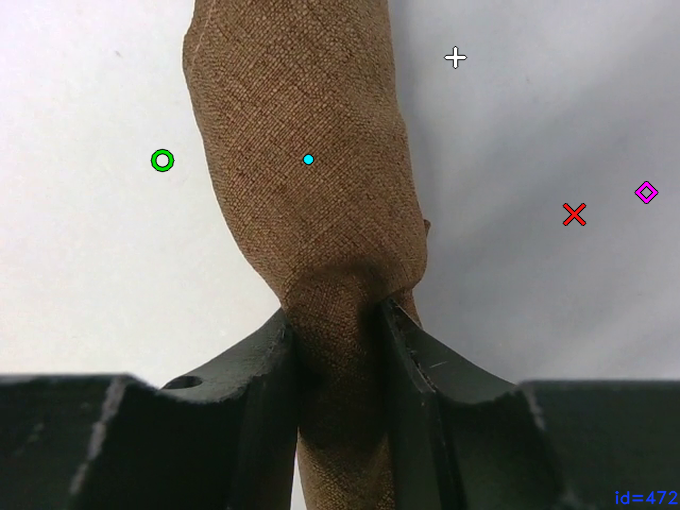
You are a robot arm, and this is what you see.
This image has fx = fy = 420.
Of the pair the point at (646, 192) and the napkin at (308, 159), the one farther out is the point at (646, 192).
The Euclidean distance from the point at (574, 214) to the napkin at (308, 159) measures 0.094 m.
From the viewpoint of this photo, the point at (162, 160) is 0.177 m away.
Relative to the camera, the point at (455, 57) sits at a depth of 0.145 m.
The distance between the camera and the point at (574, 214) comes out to 0.141 m.
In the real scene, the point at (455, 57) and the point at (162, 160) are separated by 0.124 m, point to point.
